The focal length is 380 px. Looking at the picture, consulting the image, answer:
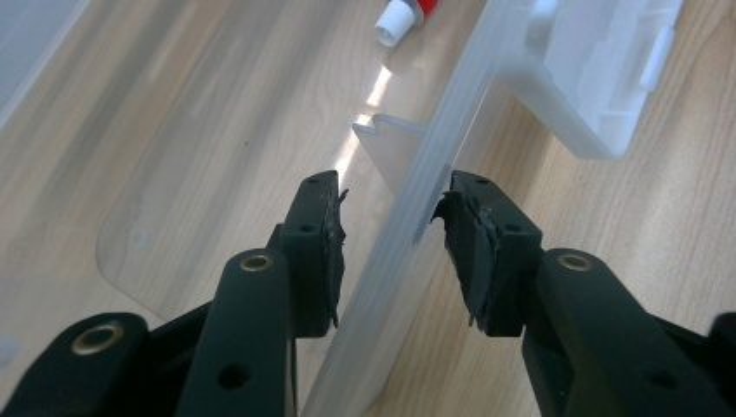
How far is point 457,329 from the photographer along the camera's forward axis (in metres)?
0.151

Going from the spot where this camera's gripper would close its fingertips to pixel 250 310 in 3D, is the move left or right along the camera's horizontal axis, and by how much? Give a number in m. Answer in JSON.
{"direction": "left", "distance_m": 0.030}

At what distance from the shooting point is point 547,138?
0.163 m

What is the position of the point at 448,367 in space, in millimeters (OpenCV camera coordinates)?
(32, 63, 148)

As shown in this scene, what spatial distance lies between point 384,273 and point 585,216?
108 millimetres

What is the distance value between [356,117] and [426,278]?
0.282 ft

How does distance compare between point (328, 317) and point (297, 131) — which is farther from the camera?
point (297, 131)

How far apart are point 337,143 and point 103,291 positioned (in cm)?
14.6

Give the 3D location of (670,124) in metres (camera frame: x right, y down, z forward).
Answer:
(0.123, -0.034, 0.152)

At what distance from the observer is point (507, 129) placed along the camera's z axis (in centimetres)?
16.8

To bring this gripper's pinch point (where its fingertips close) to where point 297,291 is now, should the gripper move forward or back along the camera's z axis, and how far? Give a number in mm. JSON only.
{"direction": "back", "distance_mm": 31}

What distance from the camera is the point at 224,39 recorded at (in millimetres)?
224

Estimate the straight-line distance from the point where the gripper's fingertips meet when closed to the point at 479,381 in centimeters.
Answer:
8.0

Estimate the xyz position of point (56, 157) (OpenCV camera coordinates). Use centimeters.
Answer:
(-19.3, -3.2, 23.2)

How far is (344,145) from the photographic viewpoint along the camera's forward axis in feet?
0.609

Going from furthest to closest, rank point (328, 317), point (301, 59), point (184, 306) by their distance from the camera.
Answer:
point (301, 59) → point (184, 306) → point (328, 317)

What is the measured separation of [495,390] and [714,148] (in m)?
0.127

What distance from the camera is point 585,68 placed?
0.099 metres

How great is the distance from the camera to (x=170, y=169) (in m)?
0.207

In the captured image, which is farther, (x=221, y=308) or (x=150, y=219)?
(x=150, y=219)

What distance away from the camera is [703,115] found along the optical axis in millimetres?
150

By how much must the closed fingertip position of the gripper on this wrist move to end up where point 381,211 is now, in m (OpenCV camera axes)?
(-0.004, -0.001, 0.060)

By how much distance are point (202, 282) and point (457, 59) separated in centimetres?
16.5

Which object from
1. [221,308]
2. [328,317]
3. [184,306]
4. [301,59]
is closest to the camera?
[221,308]

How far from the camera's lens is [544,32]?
7.8 cm

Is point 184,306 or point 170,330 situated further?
point 184,306

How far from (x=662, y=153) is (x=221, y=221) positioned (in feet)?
0.651
